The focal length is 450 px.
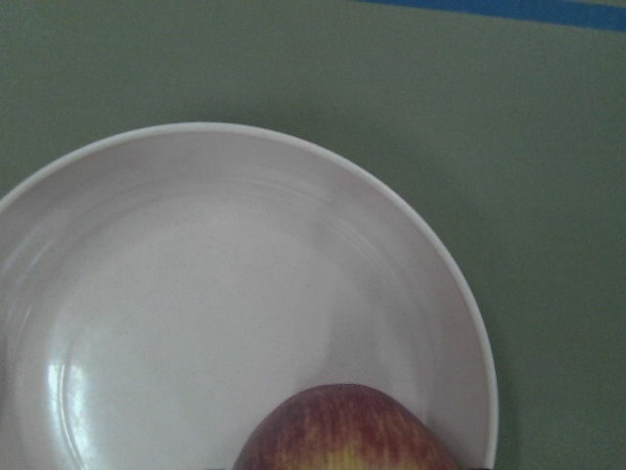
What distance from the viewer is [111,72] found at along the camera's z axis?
18.0cm

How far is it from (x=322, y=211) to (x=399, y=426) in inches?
3.08

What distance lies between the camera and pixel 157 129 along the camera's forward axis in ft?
0.500

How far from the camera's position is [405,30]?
182mm

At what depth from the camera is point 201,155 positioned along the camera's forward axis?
0.526 ft

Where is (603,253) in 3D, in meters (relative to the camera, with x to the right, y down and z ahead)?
(0.117, 0.007, 0.183)

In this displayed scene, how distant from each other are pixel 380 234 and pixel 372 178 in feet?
0.074

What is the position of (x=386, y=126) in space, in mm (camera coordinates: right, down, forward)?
(30, -44, 182)

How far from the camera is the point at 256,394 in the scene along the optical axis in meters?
0.178

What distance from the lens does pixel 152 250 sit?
17.5cm

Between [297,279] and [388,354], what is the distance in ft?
0.150

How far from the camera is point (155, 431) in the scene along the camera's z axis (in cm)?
17.7

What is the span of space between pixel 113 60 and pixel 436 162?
0.135 metres

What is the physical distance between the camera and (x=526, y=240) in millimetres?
183

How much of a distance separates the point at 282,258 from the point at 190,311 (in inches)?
1.63

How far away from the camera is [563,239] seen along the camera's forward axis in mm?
183

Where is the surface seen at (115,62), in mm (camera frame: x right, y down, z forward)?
(-78, -69, 180)

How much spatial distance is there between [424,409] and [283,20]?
16.2 cm
